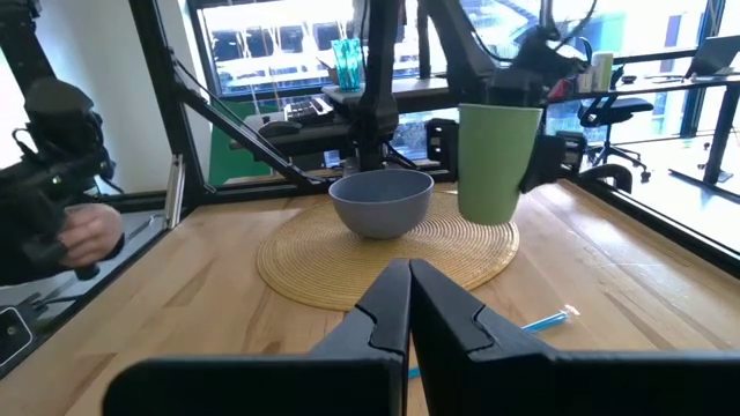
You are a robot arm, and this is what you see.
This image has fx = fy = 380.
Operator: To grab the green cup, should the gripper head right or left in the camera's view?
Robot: right
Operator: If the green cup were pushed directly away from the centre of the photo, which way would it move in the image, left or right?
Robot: right
